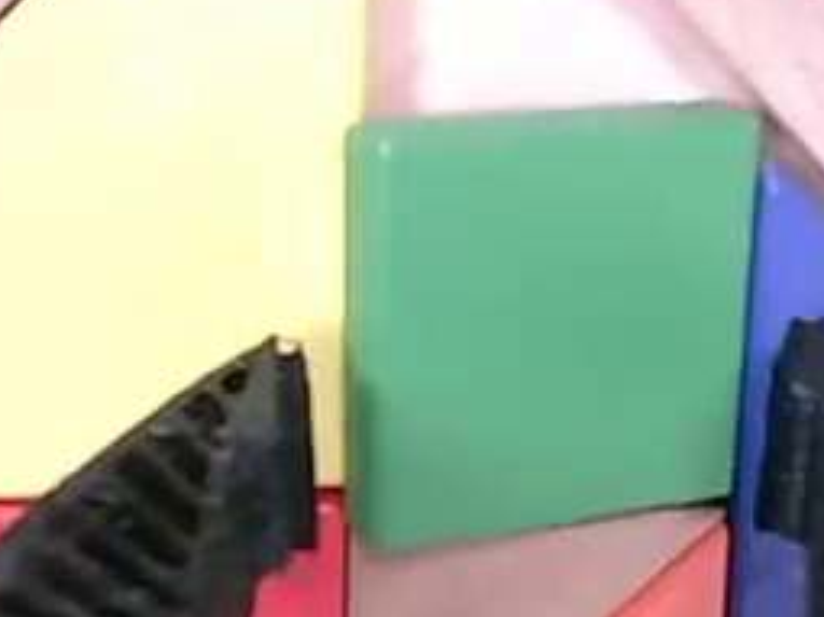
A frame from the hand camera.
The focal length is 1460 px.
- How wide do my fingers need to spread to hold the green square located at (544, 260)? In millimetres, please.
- 36 millimetres
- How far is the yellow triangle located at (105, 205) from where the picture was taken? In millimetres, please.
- 126 millimetres
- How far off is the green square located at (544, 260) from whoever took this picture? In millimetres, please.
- 127 millimetres
